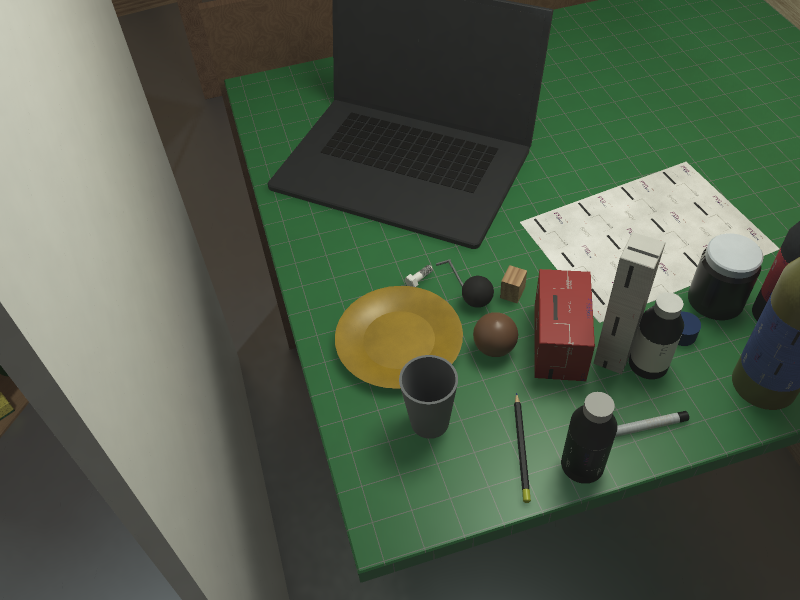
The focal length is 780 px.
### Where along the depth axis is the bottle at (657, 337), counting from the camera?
902 mm

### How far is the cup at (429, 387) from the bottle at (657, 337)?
271 mm

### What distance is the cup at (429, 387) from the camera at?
926 mm

